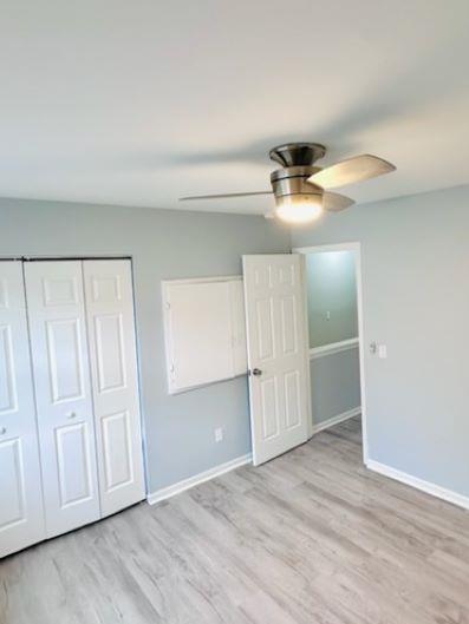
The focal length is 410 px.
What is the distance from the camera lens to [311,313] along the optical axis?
15.3ft

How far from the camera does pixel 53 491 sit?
3094 millimetres

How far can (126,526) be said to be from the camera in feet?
10.4

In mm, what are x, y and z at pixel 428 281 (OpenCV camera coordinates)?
(1514, -241, 3091)

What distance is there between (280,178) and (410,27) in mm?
969

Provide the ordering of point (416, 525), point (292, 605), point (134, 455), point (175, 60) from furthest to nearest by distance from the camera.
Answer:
point (134, 455), point (416, 525), point (292, 605), point (175, 60)

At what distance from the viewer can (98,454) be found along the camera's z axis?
10.7ft

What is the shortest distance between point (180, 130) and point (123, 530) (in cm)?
283

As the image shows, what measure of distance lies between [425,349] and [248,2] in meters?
2.92

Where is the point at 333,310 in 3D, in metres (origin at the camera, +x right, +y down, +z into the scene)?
(1.23, -0.02, 4.95)

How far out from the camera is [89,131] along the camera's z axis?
1.60m

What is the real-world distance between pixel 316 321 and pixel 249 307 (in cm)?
120

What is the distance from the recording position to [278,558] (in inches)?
105

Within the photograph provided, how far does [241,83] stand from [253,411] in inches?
122

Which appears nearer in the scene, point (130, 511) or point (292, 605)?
point (292, 605)

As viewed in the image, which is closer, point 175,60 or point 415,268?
point 175,60

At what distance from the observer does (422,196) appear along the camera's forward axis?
3.05 m

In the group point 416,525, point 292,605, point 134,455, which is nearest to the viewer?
point 292,605

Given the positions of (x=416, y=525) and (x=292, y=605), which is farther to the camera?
(x=416, y=525)

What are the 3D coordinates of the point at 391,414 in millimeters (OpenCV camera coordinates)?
(1370, 884, 3509)

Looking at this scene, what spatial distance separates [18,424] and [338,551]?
228 centimetres

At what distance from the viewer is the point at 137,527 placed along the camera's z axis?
10.3 ft

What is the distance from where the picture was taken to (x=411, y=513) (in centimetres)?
301
